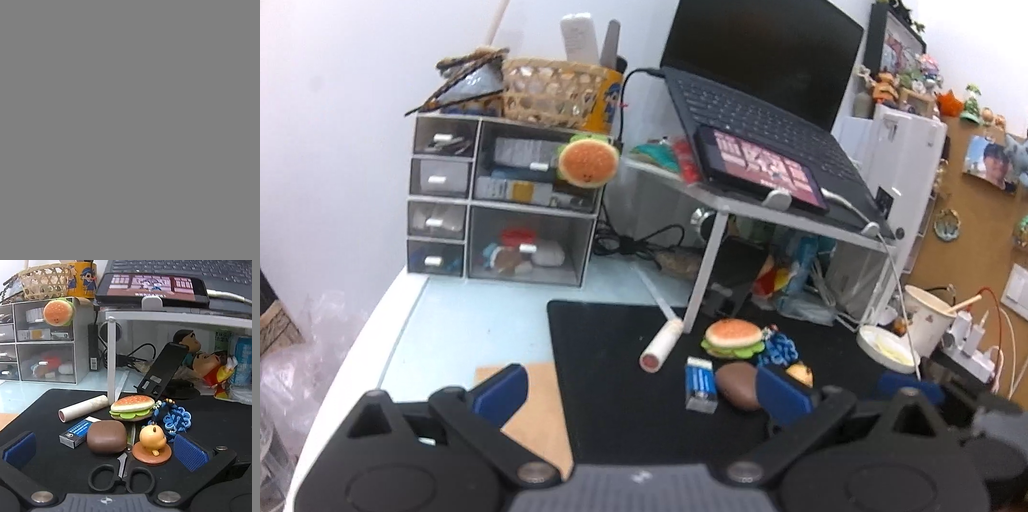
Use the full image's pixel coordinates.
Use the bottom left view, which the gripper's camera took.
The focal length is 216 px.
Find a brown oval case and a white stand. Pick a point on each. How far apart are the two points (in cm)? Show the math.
Brown oval case: pixel (107, 437), depth ≈ 22.9 cm
White stand: pixel (196, 320), depth ≈ 27.1 cm
Gap in the image plane ≈ 19.1 cm
Depth gap = 27.1 − 22.9 = 4.2 cm
Distance = √(gap in the image plane² + depth gap²) = √(19.1² + 4.2²) = 19.6 cm
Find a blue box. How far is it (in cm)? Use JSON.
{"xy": [79, 432], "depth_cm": 25.8}
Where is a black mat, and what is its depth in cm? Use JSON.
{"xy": [52, 418], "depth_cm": 30.9}
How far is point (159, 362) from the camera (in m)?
0.390
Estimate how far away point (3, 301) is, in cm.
45.4
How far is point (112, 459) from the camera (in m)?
0.218
